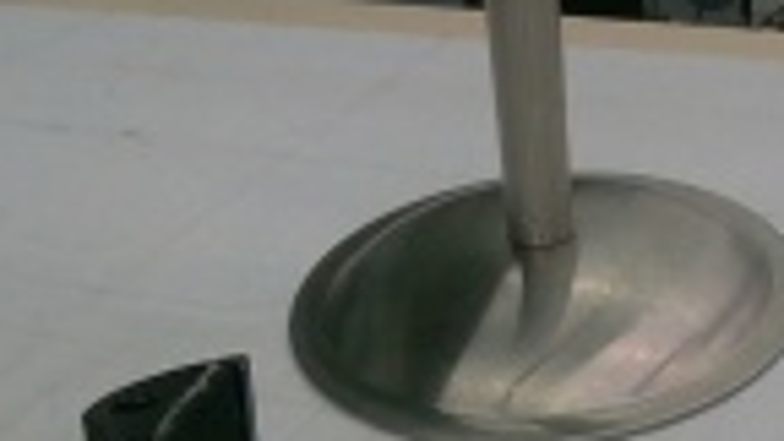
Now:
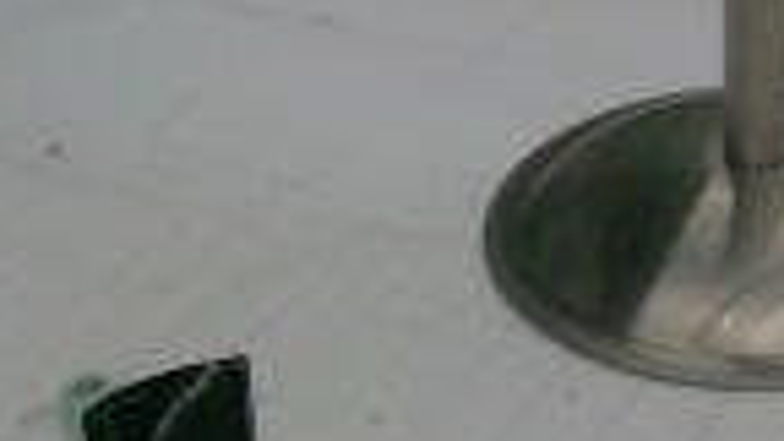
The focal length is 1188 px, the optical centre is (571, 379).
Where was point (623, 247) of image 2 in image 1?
[421, 328]
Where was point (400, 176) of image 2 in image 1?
[208, 277]
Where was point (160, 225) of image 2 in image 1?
out of view
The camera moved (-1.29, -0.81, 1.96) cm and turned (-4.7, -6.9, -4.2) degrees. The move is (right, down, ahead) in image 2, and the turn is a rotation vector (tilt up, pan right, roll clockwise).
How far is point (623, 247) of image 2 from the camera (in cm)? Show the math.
Match in image 1: (421, 328)
Lens distortion: small
With the camera's turn undone = (421, 328) rotated by (4.7, 6.9, 4.2) degrees = (572, 225)
Parallax in x = 572 - 623 = -51 px
Pixels from centre = 572 - 571 = 1 px
Depth = (focal length · move right - pixels from centre · move ahead) / parallax = (1188 · (-1.29) - 1 · 1.96) / (-51) = (-1532.52 - 1.96) / (-51) = -1534.48 / (-51) = 30.1 cm
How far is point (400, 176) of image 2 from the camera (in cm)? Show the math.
Match in image 1: (208, 277)
Lens distortion: small
With the camera's turn undone = (208, 277) rotated by (4.7, 6.9, 4.2) degrees = (368, 161)
Parallax in x = 368 - 400 = -32 px
Pixels from centre = 368 - 571 = -203 px
Depth = (focal length · move right - pixels from centre · move ahead) / parallax = (1188 · (-1.29) - (-203) · 1.96) / (-32) = (-1532.52 - (-397.88)) / (-32) = -1134.64 / (-32) = 35.5 cm
